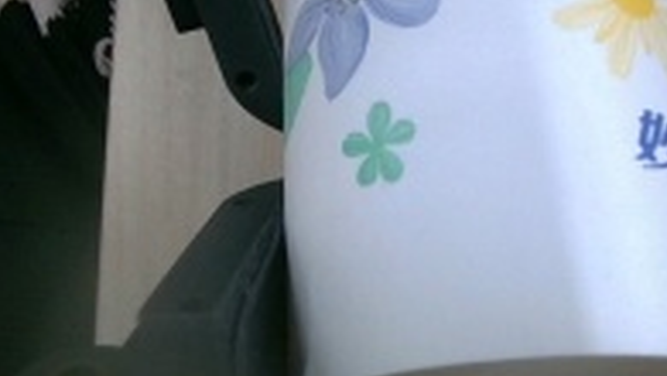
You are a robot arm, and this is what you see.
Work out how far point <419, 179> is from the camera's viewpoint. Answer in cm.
6.3 centimeters.
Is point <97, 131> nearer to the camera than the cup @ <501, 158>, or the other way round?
The cup @ <501, 158>.
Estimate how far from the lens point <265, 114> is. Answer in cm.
11.4 centimeters.
